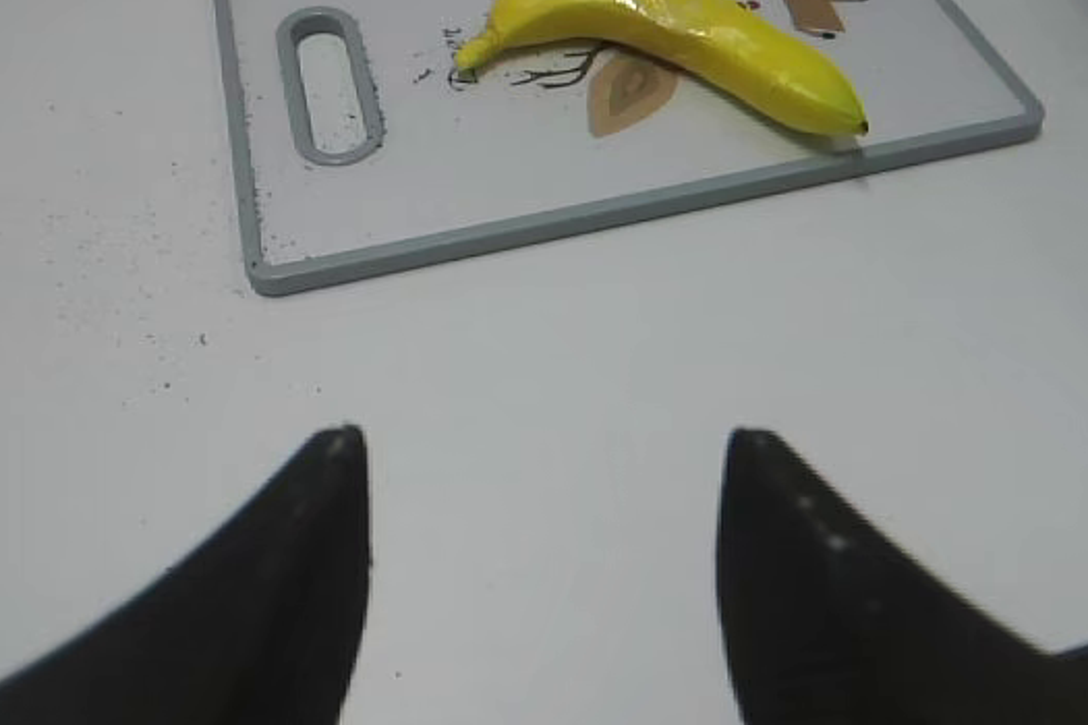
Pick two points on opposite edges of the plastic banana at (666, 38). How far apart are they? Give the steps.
True span ≈ 16.0 cm
Edges: (495, 7), (839, 70)
Span in pixels = √((839 - 495)² + (70 - 7)²) = 350 px
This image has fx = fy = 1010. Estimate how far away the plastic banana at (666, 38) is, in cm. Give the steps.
Depth = focal length · true span / span in pixels = 1010 · 16.0 / 350 = 46.2 cm
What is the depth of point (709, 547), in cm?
34.5
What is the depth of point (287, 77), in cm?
49.5
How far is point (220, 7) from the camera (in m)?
0.533
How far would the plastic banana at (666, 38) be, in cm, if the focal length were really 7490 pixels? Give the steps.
Depth = focal length · true span / span in pixels = 7490 · 16.0 / 350 = 342.4 cm
